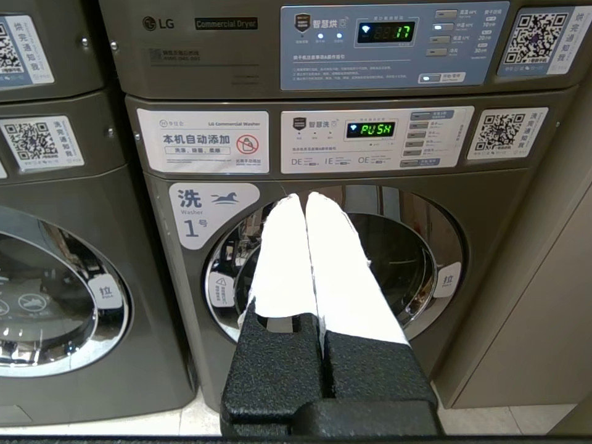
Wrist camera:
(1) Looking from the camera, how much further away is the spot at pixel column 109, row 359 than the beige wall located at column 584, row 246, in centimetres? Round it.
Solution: Approx. 13 cm.
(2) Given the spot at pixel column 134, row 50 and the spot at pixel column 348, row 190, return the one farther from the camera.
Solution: The spot at pixel column 348, row 190.
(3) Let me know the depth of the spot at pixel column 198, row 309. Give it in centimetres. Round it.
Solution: Approx. 85 cm.
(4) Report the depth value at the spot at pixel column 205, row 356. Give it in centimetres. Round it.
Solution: Approx. 98 cm.
